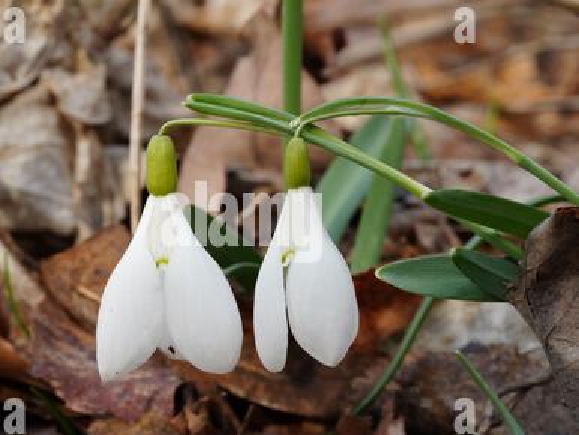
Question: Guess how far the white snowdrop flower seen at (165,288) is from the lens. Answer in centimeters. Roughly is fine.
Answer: 21

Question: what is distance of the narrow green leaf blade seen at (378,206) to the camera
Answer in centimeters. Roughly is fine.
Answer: 30

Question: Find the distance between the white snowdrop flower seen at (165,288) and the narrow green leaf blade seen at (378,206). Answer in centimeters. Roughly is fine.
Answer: 10

